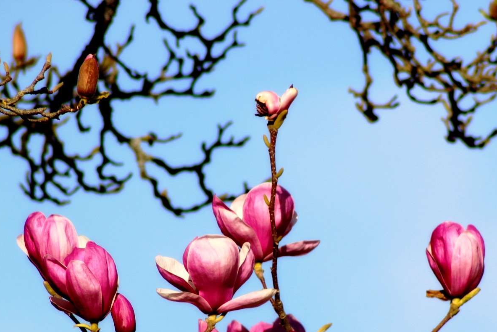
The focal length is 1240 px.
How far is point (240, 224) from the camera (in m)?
0.97
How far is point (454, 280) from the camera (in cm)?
96.3
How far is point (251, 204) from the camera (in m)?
0.98
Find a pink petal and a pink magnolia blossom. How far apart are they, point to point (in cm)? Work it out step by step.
Pink petal: pixel (213, 268), depth ~ 93.3 cm
Pink magnolia blossom: pixel (211, 275), depth ~ 93.7 cm
Gap across the image ~ 0.6 cm
Depth gap = 93.7 - 93.3 = 0.4 cm
Straight-line distance = sqrt(gap across the image**2 + depth gap**2) = sqrt(0.6**2 + 0.4**2) = 0.7 cm
